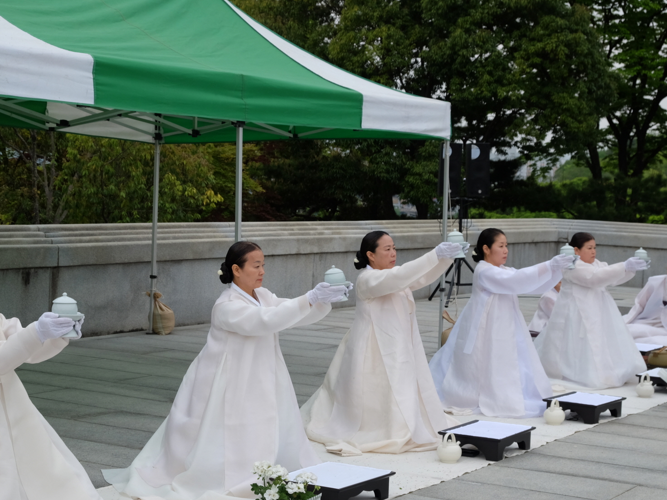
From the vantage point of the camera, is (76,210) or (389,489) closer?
(389,489)

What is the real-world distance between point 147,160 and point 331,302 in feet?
38.9

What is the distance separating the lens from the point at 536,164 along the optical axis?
2529cm

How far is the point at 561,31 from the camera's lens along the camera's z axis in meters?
20.2

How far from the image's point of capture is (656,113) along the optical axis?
82.5 ft

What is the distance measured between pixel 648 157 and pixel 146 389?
846 inches

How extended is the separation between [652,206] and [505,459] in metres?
18.8

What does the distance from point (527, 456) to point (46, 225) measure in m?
6.34

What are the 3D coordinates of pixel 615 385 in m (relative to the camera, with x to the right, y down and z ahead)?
(2.51, 1.21, 8.35)

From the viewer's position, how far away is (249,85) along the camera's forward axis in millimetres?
6517

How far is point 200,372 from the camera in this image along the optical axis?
4.81 meters

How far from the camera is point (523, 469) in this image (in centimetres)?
558

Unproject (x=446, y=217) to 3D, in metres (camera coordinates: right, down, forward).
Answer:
(1.04, -0.30, 8.63)

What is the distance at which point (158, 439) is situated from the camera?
4.92m

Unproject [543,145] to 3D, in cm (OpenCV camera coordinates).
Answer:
(510, -253, 2277)

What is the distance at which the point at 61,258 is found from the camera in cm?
979

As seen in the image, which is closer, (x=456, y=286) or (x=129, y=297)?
(x=129, y=297)

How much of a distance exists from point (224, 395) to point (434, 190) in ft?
53.2

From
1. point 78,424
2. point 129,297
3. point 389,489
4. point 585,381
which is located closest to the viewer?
point 389,489

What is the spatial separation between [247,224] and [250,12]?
12236mm

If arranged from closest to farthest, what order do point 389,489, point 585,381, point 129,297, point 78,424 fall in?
point 389,489
point 78,424
point 585,381
point 129,297

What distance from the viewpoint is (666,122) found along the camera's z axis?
2515 centimetres

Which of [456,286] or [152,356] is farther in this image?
[456,286]
